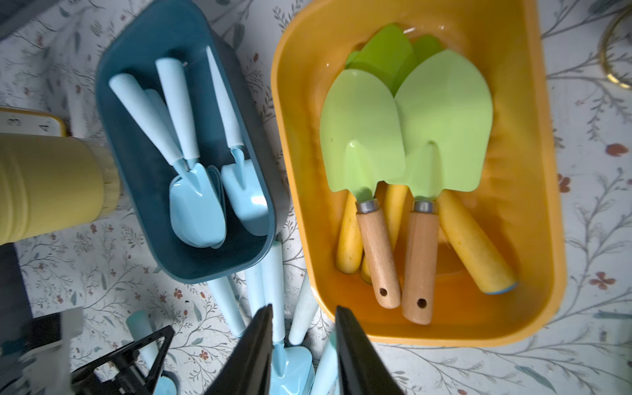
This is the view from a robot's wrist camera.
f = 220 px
**Question:** Turned upside down by a half turn, would the image show the orange box near 490,30 in its left half?
**Answer:** Yes

**Question:** With the camera turning leftward, would whatever is at the centre of the current view leave the shot earlier or later than the wooden handle near 418,298?
**Answer:** Later

